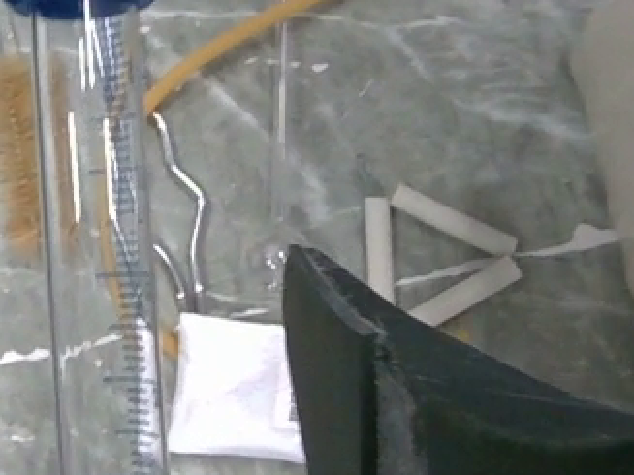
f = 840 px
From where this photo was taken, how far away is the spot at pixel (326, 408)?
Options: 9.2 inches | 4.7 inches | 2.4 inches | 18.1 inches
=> 4.7 inches
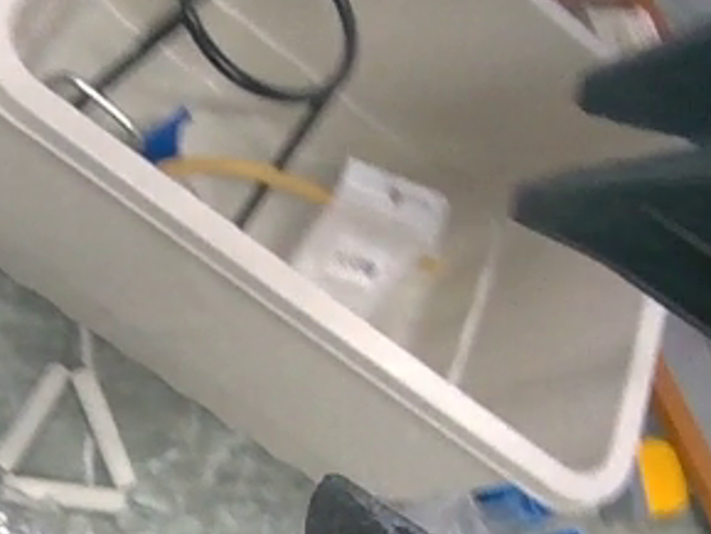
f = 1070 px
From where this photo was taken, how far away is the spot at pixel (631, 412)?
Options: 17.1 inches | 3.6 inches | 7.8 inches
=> 17.1 inches
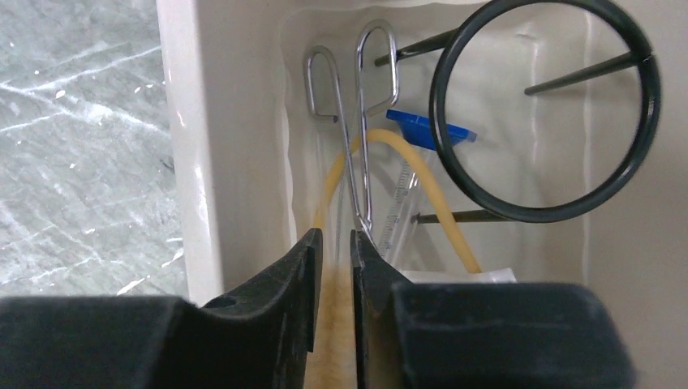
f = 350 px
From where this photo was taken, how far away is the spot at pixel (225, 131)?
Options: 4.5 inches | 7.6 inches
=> 4.5 inches
